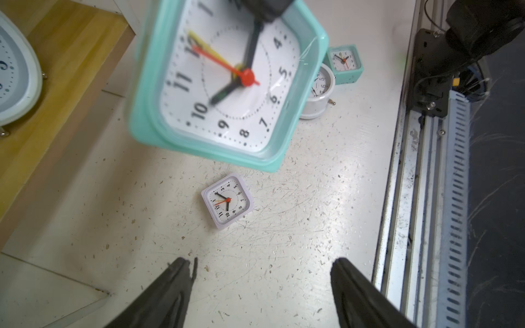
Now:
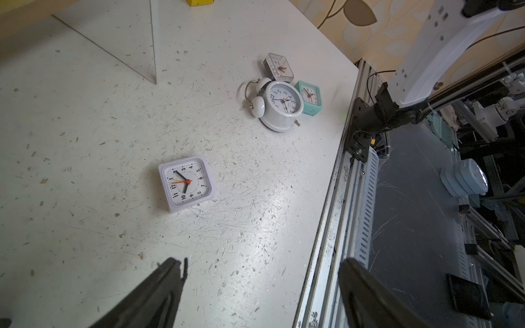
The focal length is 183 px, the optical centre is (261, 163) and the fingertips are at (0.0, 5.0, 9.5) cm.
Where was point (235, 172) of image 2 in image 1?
[272, 176]
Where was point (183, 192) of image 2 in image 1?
[226, 210]
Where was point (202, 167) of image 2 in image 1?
[238, 183]
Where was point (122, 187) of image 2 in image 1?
[182, 214]
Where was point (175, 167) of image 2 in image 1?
[215, 189]
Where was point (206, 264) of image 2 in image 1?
[261, 271]
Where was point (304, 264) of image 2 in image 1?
[369, 260]
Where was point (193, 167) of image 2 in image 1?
[230, 184]
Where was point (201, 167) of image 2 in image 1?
[237, 183]
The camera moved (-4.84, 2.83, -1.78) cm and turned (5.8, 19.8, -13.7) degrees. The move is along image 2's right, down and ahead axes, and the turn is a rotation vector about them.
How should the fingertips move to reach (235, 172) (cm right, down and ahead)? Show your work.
In image 1: (272, 176)
Lens distortion: small
Without the rotation = (272, 176) rotated by (-5.8, -19.8, 13.7) degrees = (202, 190)
Disparity in x = 202 − 235 = -33 px
Pixels from centre = 202 − 261 = -59 px
Depth = (focal length × move right − pixels from centre × move ahead) ÷ disparity = (183 × (-4.84) − (-59) × (-1.78)) ÷ (-33) = (-885.72 − 105.02) ÷ (-33) = -990.74 ÷ (-33) = 30.0 cm
Right of the camera ≈ -4.2 cm
Down from the camera ≈ 1.3 cm
From the fingertips = (right, down, depth) − fingertips = (-4.2, 1.3, 30.0) − (0.0, 5.0, 9.5) = (-4.2, -3.7, 20.5) cm
Between the fingers? no
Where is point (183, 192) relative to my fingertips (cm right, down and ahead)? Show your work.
In image 1: (226, 210)
Lens distortion: small
Without the rotation = (226, 210) rotated by (-5.8, -19.8, 13.7) degrees = (135, 219)
Disparity in x = 135 − 183 = -48 px
Pixels from centre = 135 − 261 = -126 px
Depth = (focal length × move right − pixels from centre × move ahead) ÷ disparity = (183 × (-4.84) − (-126) × (-1.78)) ÷ (-48) = (-885.72 − 224.28) ÷ (-48) = -1110 ÷ (-48) = 23.1 cm
Right of the camera ≈ -9.8 cm
Down from the camera ≈ 3.4 cm
From the fingertips = (right, down, depth) − fingertips = (-9.8, 3.4, 23.1) − (0.0, 5.0, 9.5) = (-9.8, -1.6, 13.6) cm
Between the fingers? no
